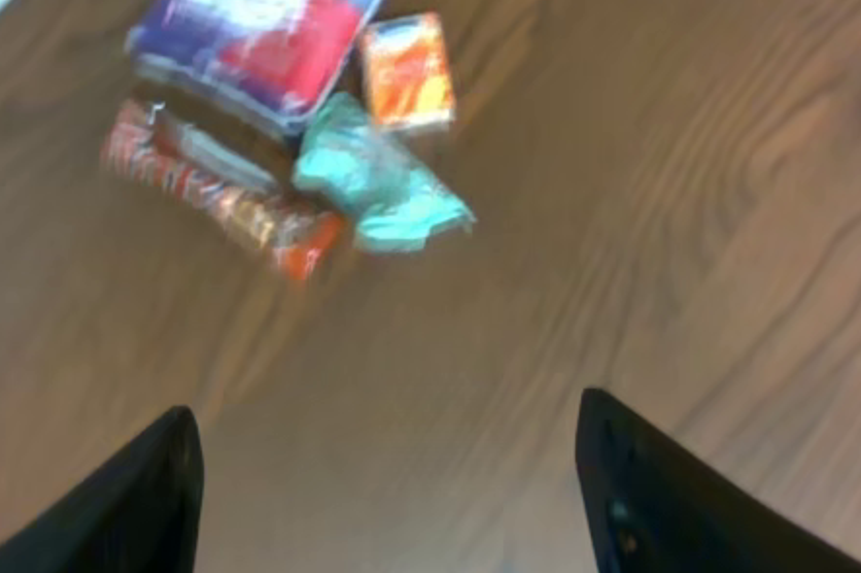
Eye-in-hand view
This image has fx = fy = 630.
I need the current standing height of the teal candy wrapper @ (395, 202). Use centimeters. 3.9 centimeters
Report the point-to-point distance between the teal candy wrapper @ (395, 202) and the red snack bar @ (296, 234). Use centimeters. 6.9 centimeters
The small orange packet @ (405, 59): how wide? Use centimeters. 5.5 centimeters
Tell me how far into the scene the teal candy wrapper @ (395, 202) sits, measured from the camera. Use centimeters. 38.9 centimeters
